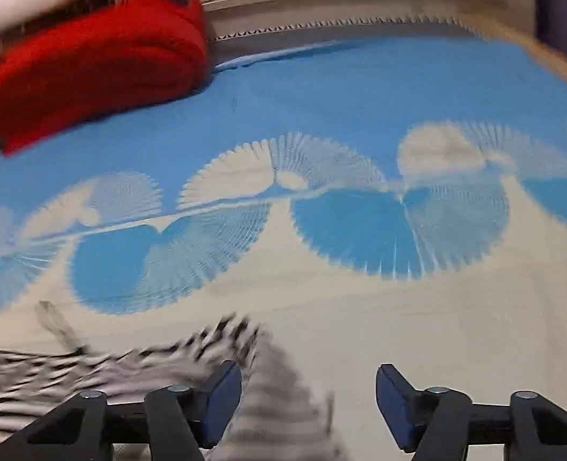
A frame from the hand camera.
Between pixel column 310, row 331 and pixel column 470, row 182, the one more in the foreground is pixel column 310, row 331.
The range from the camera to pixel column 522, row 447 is 6 centimetres.
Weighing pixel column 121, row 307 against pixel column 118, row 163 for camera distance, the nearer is pixel column 121, row 307.
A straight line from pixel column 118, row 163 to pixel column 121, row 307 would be 36 centimetres long.
